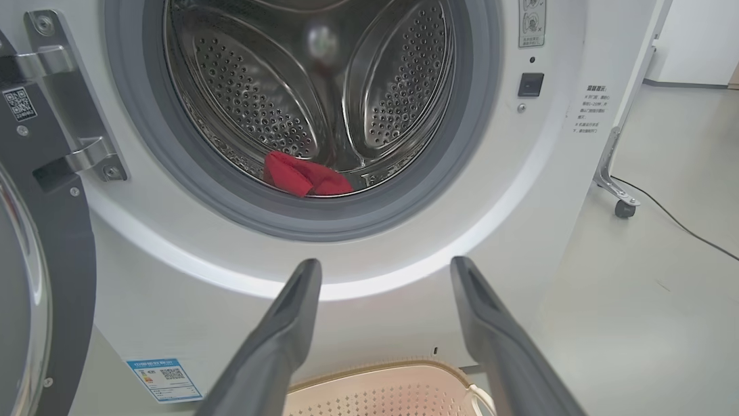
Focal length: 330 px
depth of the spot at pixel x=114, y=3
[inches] 9.1in
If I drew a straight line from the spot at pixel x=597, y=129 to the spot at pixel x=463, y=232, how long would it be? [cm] 15.8cm
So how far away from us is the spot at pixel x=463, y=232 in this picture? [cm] 36.2cm
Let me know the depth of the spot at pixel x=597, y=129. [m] 0.291m
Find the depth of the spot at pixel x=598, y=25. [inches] 9.8in
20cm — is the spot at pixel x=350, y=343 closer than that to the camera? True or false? false
